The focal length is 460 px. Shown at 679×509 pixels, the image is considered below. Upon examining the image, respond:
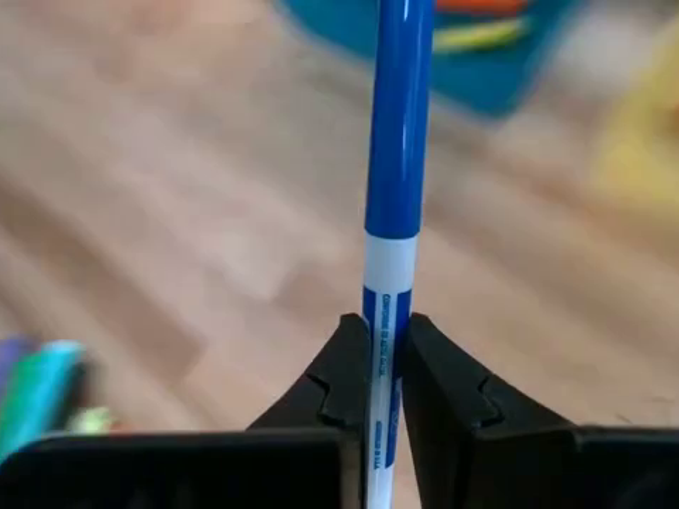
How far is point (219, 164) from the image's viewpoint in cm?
31.3

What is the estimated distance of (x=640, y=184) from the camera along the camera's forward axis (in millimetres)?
236

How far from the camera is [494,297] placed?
247 mm

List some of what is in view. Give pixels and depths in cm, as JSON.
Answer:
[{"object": "blue marker", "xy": [392, 157], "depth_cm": 9.0}]

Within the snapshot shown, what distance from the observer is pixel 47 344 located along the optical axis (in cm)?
32.6

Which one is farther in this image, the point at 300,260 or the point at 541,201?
the point at 300,260

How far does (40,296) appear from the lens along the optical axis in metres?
0.336

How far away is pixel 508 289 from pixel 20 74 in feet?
1.391

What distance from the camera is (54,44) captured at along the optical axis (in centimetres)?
38.2

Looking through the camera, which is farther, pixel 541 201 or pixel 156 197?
pixel 156 197

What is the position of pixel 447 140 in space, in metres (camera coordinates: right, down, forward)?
(0.064, -0.067, 0.271)

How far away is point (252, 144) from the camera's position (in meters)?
0.308

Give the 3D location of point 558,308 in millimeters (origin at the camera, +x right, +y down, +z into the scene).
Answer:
(113, 28, 237)

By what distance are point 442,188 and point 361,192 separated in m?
0.048

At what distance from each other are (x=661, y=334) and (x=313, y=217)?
7.69 inches

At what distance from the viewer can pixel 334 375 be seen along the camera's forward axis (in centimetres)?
7.4

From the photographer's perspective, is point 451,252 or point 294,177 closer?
point 451,252
